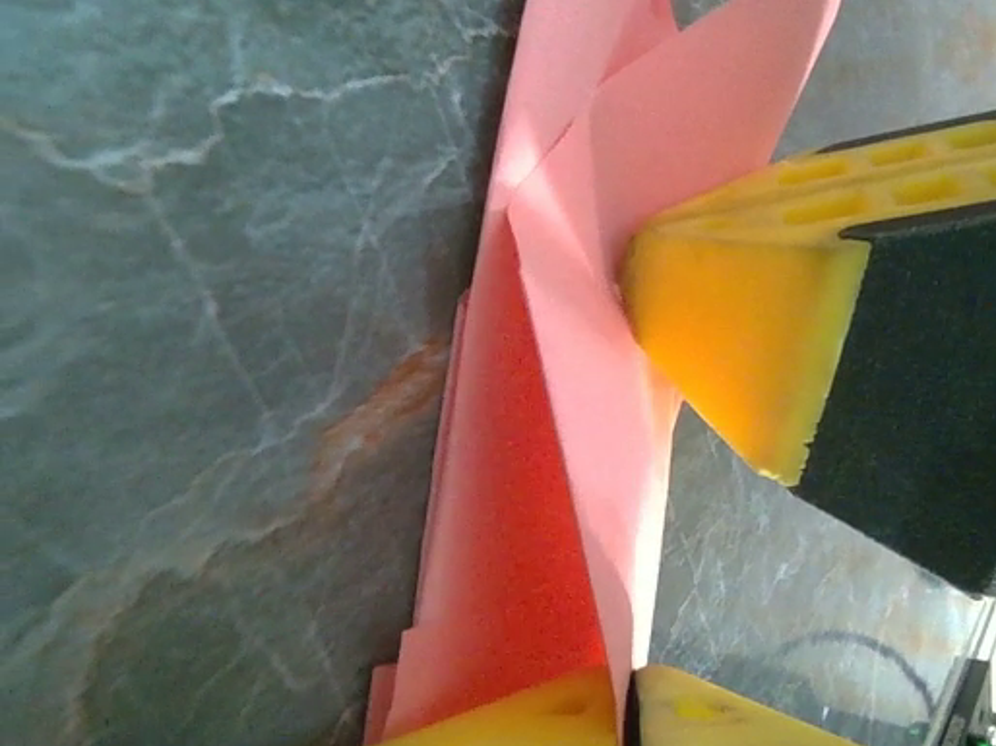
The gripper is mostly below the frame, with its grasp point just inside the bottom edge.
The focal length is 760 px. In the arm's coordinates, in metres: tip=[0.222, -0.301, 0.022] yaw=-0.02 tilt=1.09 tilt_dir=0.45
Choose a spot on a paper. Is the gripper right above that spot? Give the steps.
Paper: at (634, 115)
Where the gripper would land: (531, 689)
Error right in the picture ≈ 0.017 m
Error up in the picture ≈ 0.078 m
Picture right, in the arm's axes = (cos(yaw), sin(yaw)) = (cos(-0.02), sin(-0.02)) = (1.000, -0.020)
Picture up, in the arm's axes = (-sin(yaw), cos(yaw)) = (0.020, 1.000)
Move = error right × picture right + error up × picture up = 0.017 × (1.000, -0.020) + 0.078 × (0.020, 1.000) = (0.019, 0.078) m
Goal = tip + move = (0.222, -0.301) + (0.019, 0.078) = (0.241, -0.223) m
Distance to move = √(0.019² + 0.078²) = 0.080 m
Lined up (within 0.02 m)? 0.080 ≥ 0.02, so no
